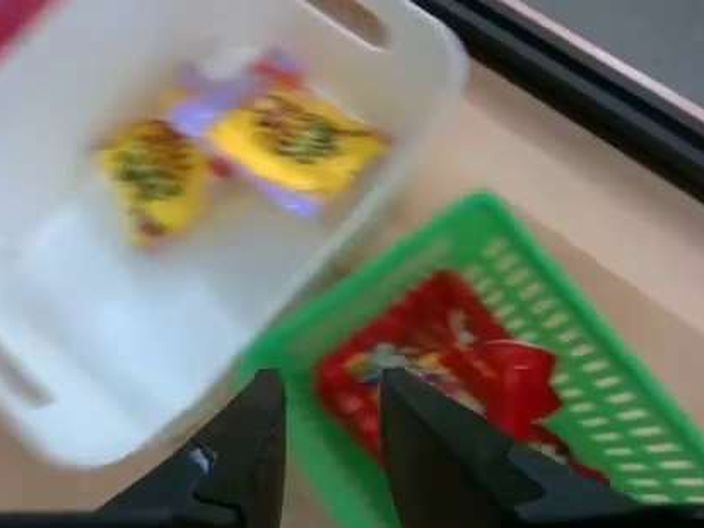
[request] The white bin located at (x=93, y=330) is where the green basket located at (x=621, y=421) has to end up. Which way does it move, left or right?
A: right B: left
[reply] B
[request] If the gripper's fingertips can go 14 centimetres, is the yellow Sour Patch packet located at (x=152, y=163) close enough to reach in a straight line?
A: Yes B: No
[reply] B
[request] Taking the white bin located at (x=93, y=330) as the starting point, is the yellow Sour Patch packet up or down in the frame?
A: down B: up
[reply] B
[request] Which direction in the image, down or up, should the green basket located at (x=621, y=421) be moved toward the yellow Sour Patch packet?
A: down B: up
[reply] B
